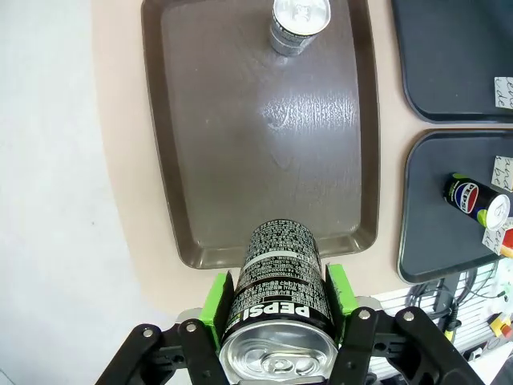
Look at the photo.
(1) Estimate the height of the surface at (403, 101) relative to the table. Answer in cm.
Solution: Approx. 0.0 cm
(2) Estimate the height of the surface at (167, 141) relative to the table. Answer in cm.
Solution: Approx. 1.7 cm
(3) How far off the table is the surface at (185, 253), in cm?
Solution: Approx. 2.5 cm
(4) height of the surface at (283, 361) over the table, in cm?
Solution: Approx. 29.9 cm
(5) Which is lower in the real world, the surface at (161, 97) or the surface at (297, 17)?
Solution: The surface at (161, 97)
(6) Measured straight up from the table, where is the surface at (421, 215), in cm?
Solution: Approx. 0.0 cm
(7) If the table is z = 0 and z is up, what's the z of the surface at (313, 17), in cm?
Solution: Approx. 12.2 cm
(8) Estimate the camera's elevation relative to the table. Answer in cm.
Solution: Approx. 38.2 cm
